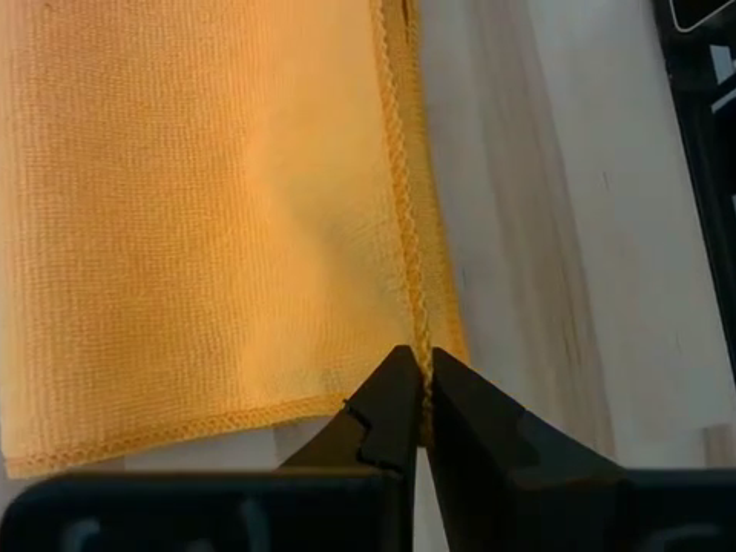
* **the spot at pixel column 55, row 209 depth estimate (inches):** 5.4
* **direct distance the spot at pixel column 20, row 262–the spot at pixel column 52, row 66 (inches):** 2.3
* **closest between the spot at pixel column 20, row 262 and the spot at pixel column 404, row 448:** spot at pixel column 404, row 448
